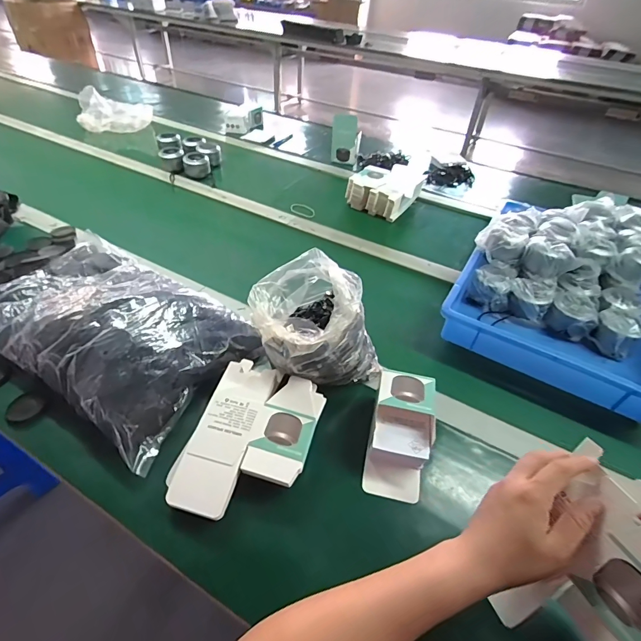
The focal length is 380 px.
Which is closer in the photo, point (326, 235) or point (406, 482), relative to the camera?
point (406, 482)

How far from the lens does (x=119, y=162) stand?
121.5 centimetres

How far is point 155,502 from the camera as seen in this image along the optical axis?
1.545ft

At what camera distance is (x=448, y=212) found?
106.8 centimetres

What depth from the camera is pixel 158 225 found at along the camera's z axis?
1.00m

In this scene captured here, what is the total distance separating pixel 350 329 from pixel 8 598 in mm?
1287

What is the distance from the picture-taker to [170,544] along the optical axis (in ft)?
1.45

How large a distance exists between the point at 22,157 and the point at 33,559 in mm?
1276

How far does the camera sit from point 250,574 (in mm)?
429

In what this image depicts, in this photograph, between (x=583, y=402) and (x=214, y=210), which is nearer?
(x=583, y=402)

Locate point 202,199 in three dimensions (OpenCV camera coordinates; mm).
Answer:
(-327, -335, 1056)

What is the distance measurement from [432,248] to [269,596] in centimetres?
86.9

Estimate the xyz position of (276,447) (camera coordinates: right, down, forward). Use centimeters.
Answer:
(-5.7, 16.2, 48.7)

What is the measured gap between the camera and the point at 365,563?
1.469 feet

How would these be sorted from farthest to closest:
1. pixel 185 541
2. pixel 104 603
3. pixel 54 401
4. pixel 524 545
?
pixel 104 603 > pixel 54 401 > pixel 185 541 > pixel 524 545

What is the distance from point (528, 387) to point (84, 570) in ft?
4.56

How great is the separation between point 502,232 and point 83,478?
807 millimetres

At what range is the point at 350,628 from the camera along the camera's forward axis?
34.3cm

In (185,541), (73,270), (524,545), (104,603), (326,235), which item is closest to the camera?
(524,545)

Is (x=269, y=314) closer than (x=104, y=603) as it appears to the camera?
Yes

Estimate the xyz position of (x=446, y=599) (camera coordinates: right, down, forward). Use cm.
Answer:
(11.2, 24.9, 34.0)

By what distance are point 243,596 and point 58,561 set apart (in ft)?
3.68

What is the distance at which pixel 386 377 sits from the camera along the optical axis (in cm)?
53.6
